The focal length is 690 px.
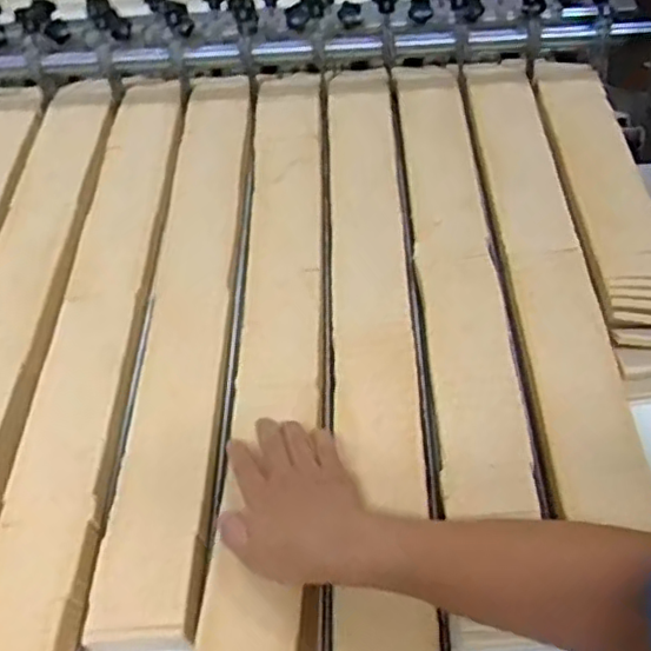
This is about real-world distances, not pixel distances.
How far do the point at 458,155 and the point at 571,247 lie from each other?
7.07 inches

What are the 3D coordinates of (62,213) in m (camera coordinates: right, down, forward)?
(-0.286, -0.120, 0.810)

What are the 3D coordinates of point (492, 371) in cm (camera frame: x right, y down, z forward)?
(14.9, 4.1, 59.8)

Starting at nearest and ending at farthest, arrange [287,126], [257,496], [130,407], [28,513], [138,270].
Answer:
[257,496] → [28,513] → [130,407] → [138,270] → [287,126]

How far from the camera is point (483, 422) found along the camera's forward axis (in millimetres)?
567

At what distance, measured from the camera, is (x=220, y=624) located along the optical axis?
0.49 m

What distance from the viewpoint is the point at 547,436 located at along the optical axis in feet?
1.81

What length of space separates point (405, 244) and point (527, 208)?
0.441ft

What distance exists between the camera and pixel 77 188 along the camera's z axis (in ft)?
2.73

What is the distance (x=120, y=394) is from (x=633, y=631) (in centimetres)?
47.5

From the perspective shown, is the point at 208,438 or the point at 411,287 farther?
the point at 411,287

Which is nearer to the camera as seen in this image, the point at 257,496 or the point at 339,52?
the point at 257,496

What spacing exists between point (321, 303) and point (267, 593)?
0.29m

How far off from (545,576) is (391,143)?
0.55 m

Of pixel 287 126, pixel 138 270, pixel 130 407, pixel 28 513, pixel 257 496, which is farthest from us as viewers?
pixel 287 126

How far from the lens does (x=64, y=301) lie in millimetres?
733

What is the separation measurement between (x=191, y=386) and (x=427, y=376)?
8.55 inches

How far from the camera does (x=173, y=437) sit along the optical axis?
61.3cm

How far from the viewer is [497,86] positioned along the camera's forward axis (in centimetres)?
86.5

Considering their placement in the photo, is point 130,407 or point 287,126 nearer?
point 130,407

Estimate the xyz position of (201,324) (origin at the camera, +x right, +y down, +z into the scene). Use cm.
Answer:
(-11.9, 0.0, 68.7)

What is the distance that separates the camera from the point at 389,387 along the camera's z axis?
1.990 ft

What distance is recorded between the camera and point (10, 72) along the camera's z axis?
3.155 ft
